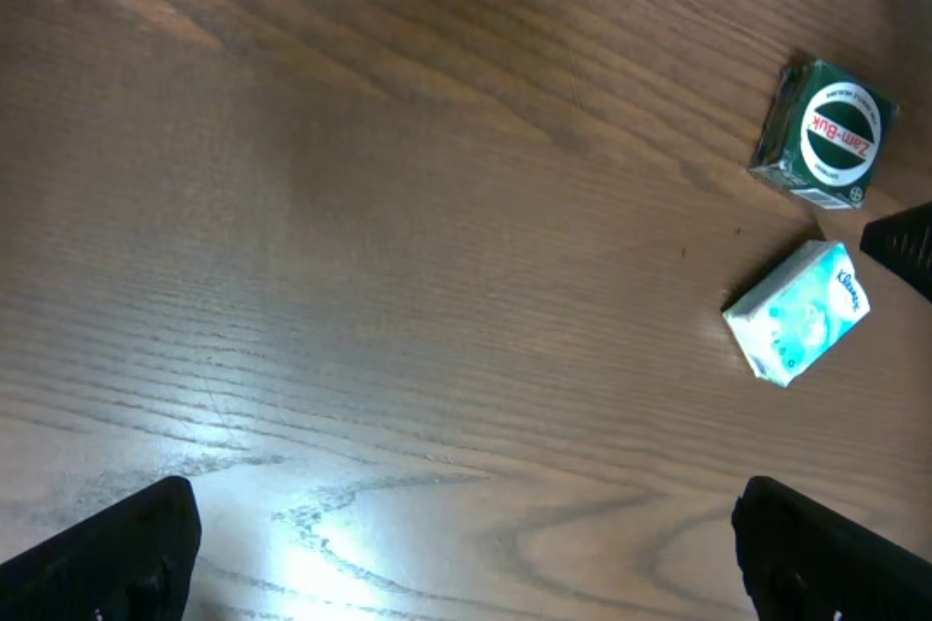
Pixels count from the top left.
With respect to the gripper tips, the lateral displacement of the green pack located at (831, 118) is 20.4 cm to the right.
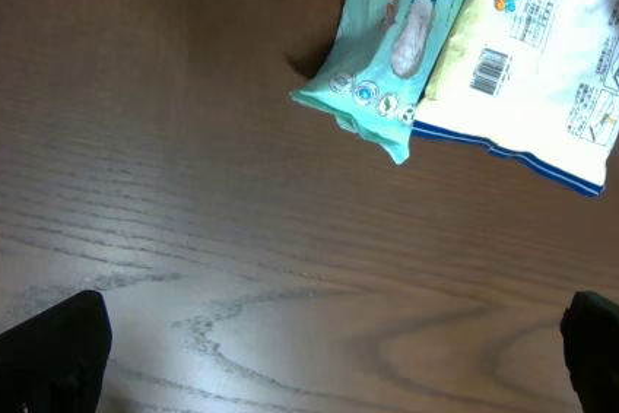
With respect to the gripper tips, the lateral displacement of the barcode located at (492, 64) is 9.1 cm to the right.
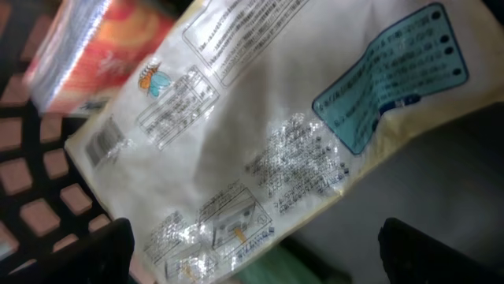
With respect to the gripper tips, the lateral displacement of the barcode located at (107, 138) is 7.5 cm to the left.
